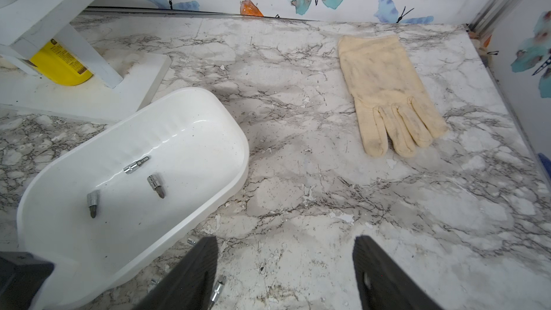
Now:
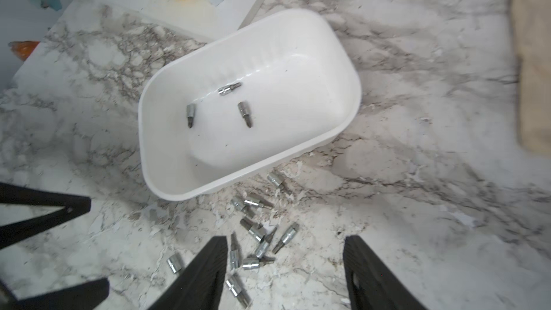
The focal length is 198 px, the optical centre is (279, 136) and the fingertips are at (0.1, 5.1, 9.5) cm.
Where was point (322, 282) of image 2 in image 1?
out of view
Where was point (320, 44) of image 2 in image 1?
[217, 109]
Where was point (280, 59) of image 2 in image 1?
[185, 127]
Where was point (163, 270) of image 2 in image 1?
out of view
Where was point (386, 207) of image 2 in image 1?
[294, 230]
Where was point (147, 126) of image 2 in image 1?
[32, 232]
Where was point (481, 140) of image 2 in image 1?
[344, 156]
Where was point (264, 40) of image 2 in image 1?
[164, 116]
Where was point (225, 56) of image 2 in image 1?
[126, 137]
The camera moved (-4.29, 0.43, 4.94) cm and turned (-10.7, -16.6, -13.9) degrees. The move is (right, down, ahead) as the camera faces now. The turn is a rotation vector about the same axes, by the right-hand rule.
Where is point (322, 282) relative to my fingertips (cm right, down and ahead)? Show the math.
Match in image 1: out of view, so can't triangulate
Depth ~ 20.5 cm
Right of the camera ~ 4.5 cm
Down from the camera ~ 14.1 cm
From the fingertips = (right, down, depth) - fingertips = (4.5, 14.1, 20.5) - (0.1, 5.1, 9.5) = (4.4, 9.0, 11.0) cm
Between the fingers? no
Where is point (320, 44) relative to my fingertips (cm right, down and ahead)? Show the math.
Match in image 1: (217, 109)
Lens distortion: small
Without the rotation = (217, 109) rotated by (10.7, 16.6, 13.9) degrees = (287, 64)
Disparity in x = 287 - 320 = -33 px
Pixels from centre = 287 - 279 = 8 px
Depth = (focal length * move right - pixels from centre * move ahead) / disparity = (198 * (-4.29) - 8 * 4.94) / (-33) = (-849.42 - 39.52) / (-33) = -888.94 / (-33) = 26.9 cm
Right of the camera ~ 5.5 cm
Down from the camera ~ -11.8 cm
From the fingertips = (right, down, depth) - fingertips = (5.5, -11.8, 26.9) - (0.1, 5.1, 9.5) = (5.4, -16.9, 17.4) cm
Between the fingers? no
